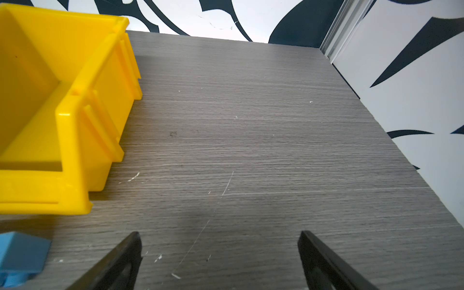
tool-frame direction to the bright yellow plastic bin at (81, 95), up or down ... Up.
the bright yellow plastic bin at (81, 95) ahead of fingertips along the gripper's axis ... 4.5 cm.
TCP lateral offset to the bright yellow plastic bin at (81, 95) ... Left 9.4 cm.
